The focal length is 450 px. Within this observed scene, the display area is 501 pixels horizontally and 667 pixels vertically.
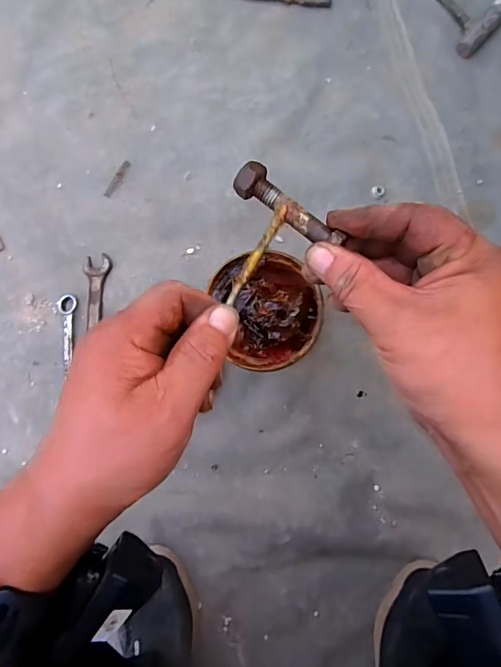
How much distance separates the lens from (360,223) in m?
0.23

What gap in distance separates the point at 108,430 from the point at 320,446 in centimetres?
42.0

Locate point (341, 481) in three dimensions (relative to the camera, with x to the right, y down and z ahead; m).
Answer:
(0.116, 0.188, 0.572)

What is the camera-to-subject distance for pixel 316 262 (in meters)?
0.23

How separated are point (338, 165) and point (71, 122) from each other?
0.37 m

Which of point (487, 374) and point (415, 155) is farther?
point (415, 155)

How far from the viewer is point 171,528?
0.59 metres

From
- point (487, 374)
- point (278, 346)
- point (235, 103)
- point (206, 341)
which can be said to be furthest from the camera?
point (235, 103)

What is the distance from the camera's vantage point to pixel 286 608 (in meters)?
0.57

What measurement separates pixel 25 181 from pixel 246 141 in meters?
0.31

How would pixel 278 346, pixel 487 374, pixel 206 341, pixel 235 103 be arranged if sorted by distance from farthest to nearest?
1. pixel 235 103
2. pixel 278 346
3. pixel 206 341
4. pixel 487 374

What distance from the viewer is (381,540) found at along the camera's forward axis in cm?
56.2

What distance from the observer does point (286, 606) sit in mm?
572

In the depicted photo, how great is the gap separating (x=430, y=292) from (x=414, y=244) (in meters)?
0.03

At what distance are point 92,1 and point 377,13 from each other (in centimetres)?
38.0

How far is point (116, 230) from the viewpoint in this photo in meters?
0.61

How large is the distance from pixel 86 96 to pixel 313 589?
715 millimetres

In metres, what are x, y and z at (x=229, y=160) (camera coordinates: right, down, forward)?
(-0.026, -0.226, 0.580)

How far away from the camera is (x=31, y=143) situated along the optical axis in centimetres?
62.3

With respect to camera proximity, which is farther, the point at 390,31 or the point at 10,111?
the point at 10,111

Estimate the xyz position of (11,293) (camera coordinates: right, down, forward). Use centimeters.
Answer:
(-33.0, -5.6, 62.7)

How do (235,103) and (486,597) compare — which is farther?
(235,103)

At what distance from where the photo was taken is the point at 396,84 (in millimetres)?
552
